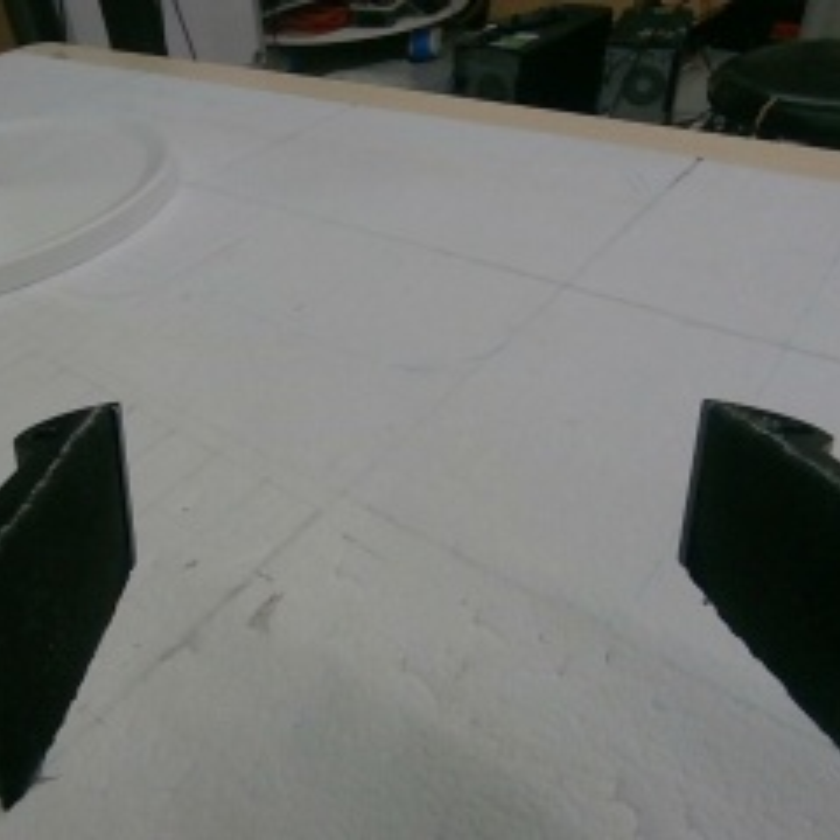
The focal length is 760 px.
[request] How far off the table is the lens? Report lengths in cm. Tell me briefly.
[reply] It's 13.8 centimeters up.
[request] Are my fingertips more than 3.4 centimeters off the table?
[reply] Yes.
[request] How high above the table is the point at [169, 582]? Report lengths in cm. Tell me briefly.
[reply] Its height is 0.0 centimeters.
